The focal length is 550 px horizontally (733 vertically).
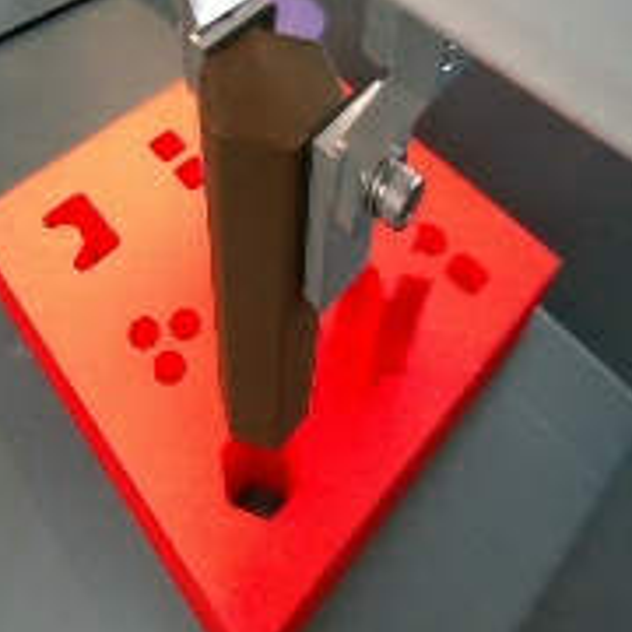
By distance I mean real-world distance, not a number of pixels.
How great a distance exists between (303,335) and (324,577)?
10.2 cm

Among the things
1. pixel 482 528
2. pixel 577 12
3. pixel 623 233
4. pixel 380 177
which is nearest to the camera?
pixel 577 12

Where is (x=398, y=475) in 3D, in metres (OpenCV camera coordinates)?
(0.035, 0.052, 0.241)

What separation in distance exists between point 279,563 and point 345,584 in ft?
0.204

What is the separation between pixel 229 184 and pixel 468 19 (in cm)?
6.3

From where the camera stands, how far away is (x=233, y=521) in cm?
22.0

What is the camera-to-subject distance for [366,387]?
0.836 ft

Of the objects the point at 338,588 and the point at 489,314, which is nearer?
the point at 338,588

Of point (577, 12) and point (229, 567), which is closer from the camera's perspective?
point (577, 12)

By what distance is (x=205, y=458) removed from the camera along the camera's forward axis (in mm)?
231

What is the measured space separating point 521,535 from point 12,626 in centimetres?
24.9

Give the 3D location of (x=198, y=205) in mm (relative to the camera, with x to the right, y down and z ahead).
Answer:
(-66, -46, 301)

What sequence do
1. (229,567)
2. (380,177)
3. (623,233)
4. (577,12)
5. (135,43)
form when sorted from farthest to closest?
(135,43) > (623,233) > (229,567) > (380,177) > (577,12)

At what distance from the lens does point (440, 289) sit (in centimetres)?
29.3

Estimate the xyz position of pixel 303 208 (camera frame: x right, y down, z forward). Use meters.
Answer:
(-0.003, -0.019, 0.128)

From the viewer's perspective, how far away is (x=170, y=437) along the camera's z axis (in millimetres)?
234

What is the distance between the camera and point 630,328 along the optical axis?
33.3 centimetres

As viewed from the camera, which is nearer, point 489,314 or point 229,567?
point 229,567

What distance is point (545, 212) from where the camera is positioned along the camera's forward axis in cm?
34.7

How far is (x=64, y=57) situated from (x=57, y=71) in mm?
16

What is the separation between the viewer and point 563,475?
309mm

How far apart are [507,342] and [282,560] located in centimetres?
15.7

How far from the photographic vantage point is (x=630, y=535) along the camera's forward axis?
0.273 metres
